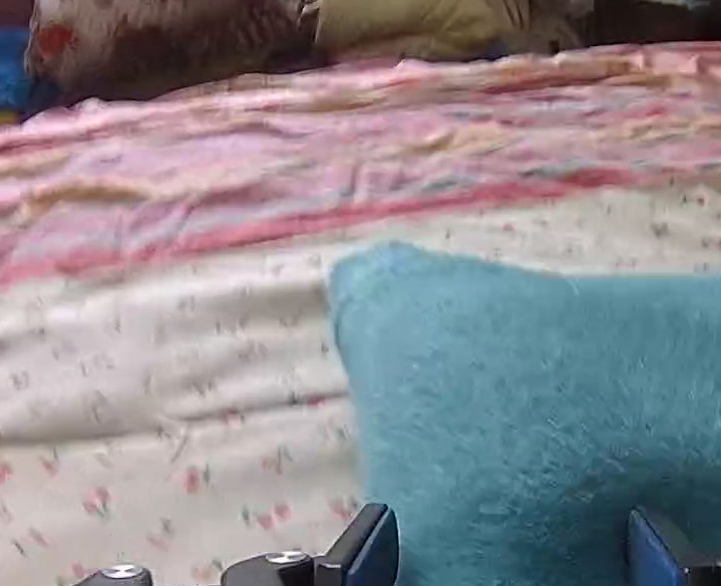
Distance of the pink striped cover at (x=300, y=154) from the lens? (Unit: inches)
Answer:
Approx. 26.6 inches
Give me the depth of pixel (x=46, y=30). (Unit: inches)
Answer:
Approx. 56.0 inches
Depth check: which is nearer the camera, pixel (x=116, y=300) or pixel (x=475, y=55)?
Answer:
Pixel (x=116, y=300)
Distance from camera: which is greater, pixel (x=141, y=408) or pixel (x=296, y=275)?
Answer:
Pixel (x=296, y=275)
